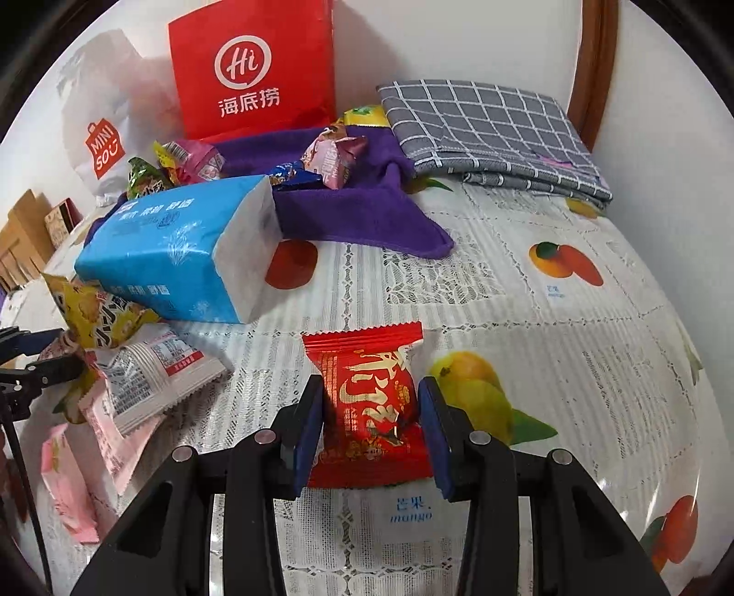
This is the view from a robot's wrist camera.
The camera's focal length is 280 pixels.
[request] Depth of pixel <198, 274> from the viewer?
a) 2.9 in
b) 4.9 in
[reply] b)
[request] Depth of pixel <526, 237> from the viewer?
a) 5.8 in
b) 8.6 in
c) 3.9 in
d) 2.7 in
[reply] b)
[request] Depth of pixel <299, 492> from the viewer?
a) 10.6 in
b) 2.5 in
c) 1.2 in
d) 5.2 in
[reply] b)
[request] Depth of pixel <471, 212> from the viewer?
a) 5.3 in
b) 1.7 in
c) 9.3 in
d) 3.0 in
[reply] c)
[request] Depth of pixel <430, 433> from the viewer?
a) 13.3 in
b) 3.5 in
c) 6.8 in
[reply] b)
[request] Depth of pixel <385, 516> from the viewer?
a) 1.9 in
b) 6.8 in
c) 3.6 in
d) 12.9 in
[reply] c)
